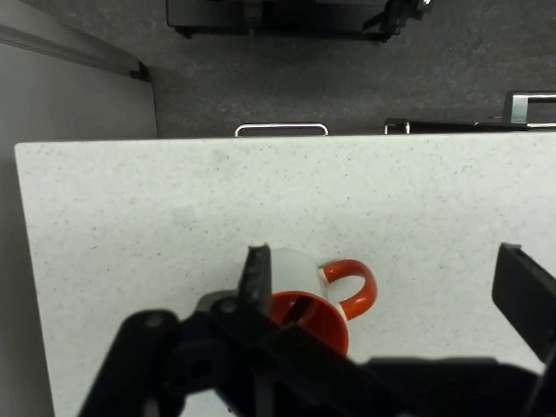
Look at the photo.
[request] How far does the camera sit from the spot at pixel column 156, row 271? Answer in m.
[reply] 0.386
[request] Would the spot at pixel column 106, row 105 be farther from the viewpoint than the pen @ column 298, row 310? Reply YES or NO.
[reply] YES
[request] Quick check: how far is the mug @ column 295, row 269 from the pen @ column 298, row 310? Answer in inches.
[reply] 2.6
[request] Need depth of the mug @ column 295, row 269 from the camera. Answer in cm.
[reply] 33.7
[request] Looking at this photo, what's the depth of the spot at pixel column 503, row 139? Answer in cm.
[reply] 37.9
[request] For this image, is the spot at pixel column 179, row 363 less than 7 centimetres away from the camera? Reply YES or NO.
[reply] NO
